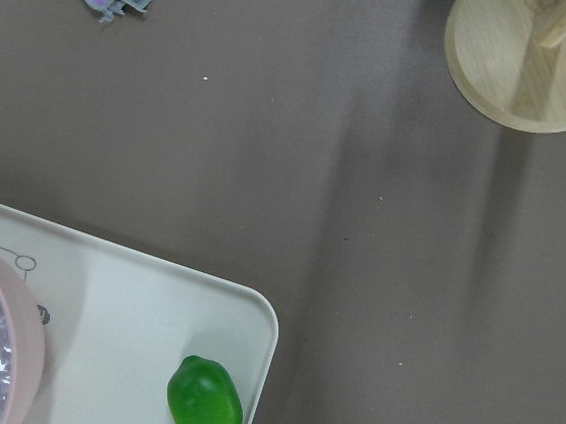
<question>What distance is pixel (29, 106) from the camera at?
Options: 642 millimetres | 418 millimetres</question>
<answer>418 millimetres</answer>
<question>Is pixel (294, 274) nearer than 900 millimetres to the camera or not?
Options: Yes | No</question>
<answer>Yes</answer>
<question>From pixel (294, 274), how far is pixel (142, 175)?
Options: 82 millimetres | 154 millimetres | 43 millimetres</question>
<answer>154 millimetres</answer>
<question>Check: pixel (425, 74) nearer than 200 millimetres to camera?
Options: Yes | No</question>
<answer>No</answer>
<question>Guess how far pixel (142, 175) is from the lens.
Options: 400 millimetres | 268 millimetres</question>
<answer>400 millimetres</answer>
